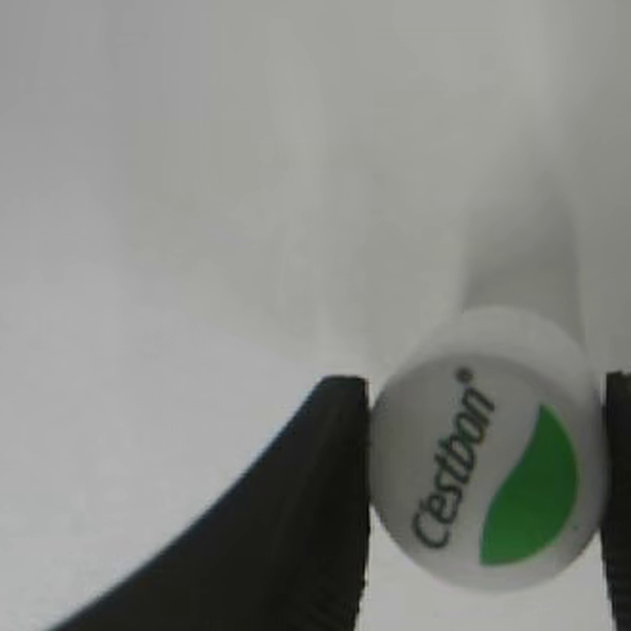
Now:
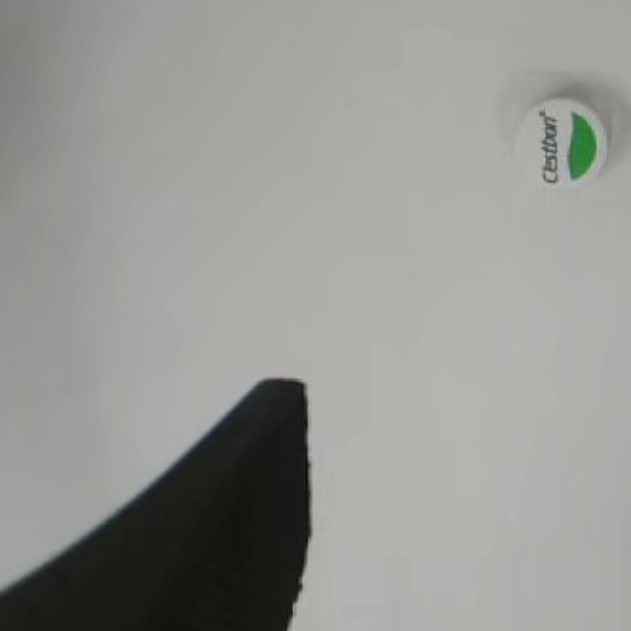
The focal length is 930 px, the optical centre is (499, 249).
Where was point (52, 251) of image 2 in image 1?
out of view
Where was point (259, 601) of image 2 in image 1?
on the gripper
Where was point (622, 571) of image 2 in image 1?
out of view
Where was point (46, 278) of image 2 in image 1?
out of view
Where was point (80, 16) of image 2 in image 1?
out of view
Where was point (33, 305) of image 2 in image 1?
out of view
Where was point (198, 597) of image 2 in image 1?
on the gripper
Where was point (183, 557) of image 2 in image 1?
on the gripper
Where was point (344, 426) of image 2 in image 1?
out of view
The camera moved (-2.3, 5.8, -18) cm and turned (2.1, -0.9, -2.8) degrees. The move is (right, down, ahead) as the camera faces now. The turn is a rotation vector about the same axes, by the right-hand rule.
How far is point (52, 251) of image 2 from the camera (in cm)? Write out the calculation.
Same point in image 1: out of view, so can't triangulate
Estimated depth ≈ 34.5 cm
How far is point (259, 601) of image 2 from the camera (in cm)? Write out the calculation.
Same point in image 1: it moves with the camera, so can't triangulate
Estimated depth ≈ 9.9 cm
